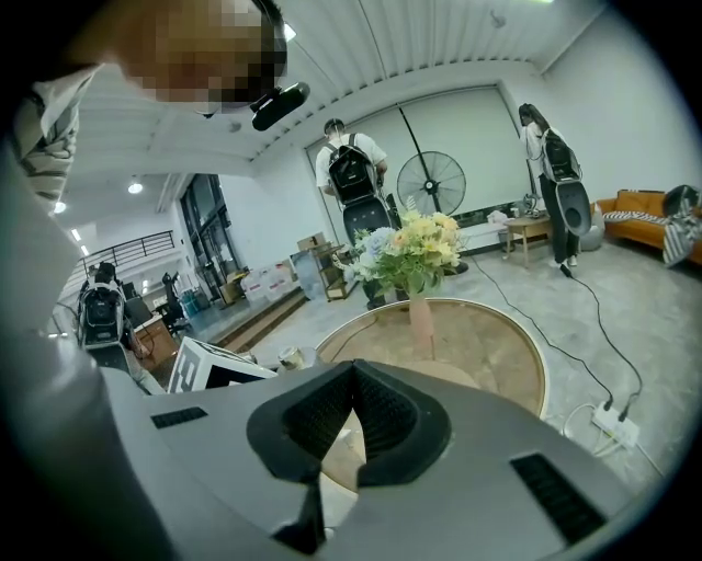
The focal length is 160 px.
the point at x=240, y=230 camera distance - 3.2 m.
the point at x=480, y=164 z distance from camera - 1.7 m.
extra camera distance the point at x=294, y=282 compared to the point at x=487, y=320 - 2.6 m.
distance from camera to the point at x=315, y=296 - 2.4 m.
